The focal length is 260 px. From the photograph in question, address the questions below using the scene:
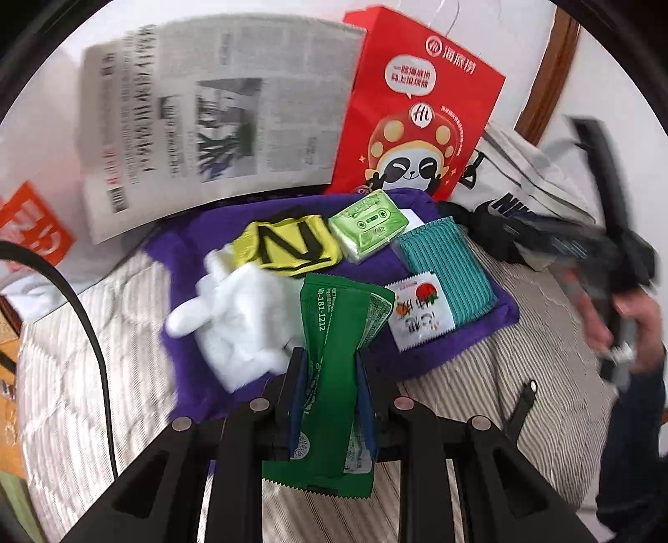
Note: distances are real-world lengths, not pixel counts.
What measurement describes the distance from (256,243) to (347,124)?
0.164m

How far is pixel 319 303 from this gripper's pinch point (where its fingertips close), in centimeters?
2.9

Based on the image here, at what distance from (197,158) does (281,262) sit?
0.133 meters

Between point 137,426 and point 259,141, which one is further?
point 259,141

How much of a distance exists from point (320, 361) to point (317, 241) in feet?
0.526

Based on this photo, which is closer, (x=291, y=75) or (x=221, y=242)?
(x=291, y=75)

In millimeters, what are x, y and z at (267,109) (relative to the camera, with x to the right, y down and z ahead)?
(-59, -172, 195)

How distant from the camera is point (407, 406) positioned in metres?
0.072

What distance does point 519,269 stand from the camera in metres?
0.372

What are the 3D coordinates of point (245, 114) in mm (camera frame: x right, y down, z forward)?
(-79, -164, 190)

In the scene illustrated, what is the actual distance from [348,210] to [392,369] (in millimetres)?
164

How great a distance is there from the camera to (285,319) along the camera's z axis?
0.161 meters

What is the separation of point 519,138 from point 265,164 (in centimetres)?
40.9

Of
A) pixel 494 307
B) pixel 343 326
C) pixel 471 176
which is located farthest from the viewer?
pixel 471 176

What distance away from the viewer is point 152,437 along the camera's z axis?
137mm

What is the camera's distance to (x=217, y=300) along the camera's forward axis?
0.165 metres

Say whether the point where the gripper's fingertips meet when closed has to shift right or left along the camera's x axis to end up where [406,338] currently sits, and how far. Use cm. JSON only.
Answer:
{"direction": "right", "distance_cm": 7.1}

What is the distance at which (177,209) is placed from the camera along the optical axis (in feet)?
0.653

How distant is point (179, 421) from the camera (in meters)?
0.062

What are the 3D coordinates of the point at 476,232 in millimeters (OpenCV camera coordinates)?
(246, -97, 372)

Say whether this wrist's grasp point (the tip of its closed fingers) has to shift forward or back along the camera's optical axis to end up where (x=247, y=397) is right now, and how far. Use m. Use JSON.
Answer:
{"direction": "forward", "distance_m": 0.028}

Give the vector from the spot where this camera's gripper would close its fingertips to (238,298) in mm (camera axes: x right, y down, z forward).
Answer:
(-58, -29, 28)

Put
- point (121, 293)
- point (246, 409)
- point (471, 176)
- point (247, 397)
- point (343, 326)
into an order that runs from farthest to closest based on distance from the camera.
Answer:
1. point (471, 176)
2. point (121, 293)
3. point (247, 397)
4. point (343, 326)
5. point (246, 409)

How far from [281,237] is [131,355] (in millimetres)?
189

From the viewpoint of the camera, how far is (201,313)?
0.159 metres

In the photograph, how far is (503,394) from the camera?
0.714ft
